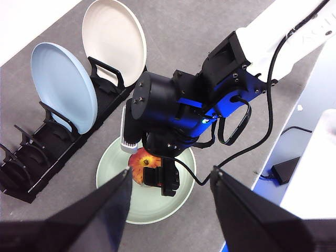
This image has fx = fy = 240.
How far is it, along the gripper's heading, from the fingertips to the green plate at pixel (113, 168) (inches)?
12.8 inches.

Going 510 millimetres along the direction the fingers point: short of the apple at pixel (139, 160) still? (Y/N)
N.

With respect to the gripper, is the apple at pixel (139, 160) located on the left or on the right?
Left.

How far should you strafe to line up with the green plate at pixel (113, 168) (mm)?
124 millimetres to the left.

